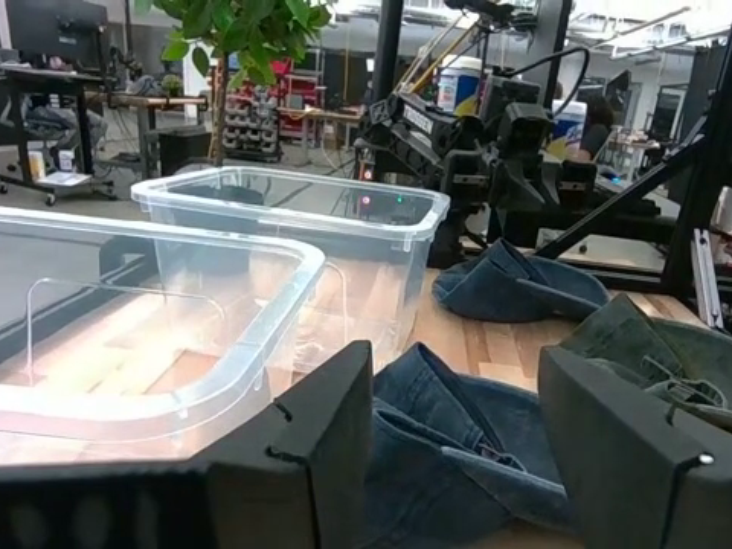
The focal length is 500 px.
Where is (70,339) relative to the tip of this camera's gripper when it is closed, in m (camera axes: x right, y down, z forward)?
(-0.241, 0.029, 0.284)

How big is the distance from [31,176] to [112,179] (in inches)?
16.70

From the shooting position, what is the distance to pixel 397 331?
41.7 cm

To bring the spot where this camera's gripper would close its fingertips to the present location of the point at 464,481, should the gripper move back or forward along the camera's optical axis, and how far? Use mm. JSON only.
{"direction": "forward", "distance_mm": 153}

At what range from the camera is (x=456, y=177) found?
0.545m

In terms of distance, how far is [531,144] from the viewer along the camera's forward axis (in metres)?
0.505

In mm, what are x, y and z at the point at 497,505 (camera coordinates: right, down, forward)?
(72, 125, 259)

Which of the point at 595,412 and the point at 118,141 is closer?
the point at 595,412

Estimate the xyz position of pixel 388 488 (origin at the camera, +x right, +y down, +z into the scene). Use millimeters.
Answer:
(12, 115, 263)

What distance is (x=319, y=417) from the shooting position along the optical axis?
2.79 inches

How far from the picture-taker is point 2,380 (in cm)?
34.7

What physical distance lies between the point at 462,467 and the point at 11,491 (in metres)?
0.252

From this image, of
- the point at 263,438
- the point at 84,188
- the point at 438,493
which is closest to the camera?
the point at 263,438

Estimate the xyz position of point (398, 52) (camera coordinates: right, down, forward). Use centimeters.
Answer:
(5.5, -36.3, 80.6)

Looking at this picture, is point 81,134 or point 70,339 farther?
point 81,134

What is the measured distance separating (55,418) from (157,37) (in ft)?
13.914

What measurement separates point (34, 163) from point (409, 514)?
3837 millimetres

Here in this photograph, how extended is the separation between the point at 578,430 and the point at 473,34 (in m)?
0.639

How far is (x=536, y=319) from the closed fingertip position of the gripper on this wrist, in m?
0.471

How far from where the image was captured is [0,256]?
0.361 metres

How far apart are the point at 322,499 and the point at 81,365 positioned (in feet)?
1.176

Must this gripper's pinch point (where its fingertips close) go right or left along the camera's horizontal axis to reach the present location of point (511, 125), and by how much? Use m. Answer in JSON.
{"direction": "right", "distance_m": 0.129}

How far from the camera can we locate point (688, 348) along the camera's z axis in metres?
0.454

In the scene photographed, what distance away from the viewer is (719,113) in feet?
1.952

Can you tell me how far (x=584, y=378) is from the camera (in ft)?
0.272

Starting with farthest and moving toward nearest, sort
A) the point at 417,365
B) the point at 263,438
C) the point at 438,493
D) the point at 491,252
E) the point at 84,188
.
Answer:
the point at 84,188, the point at 491,252, the point at 417,365, the point at 438,493, the point at 263,438

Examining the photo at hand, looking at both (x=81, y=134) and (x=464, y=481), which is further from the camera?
(x=81, y=134)
